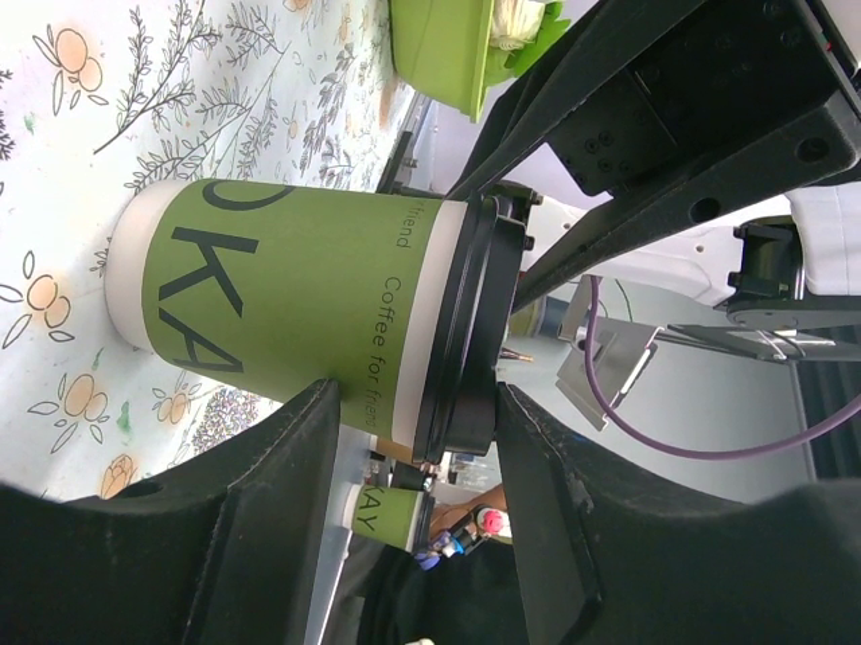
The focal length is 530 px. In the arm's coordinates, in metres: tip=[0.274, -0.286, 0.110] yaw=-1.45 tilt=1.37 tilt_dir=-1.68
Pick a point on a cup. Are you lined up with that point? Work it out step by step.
Cup: at (264, 288)
Where the gripper would land if it went straight down: (256, 359)
Offset right in the picture ≈ 0.016 m
Offset up in the picture ≈ 0.014 m
Picture right, in the arm's axes = (cos(yaw), sin(yaw)) = (cos(-1.45), sin(-1.45)) = (0.121, -0.993)
Picture up, in the arm's axes = (-sin(yaw), cos(yaw)) = (0.993, 0.121)
Move = offset right × picture right + offset up × picture up = 0.016 × (0.121, -0.993) + 0.014 × (0.993, 0.121) = (0.016, -0.014) m
Goal = tip + move = (0.274, -0.286) + (0.016, -0.014) = (0.290, -0.300) m
Length of the move = √(0.016² + (-0.014)²) = 0.021 m
Lined up (within 0.02 m)? 0.021 ≥ 0.02, so no
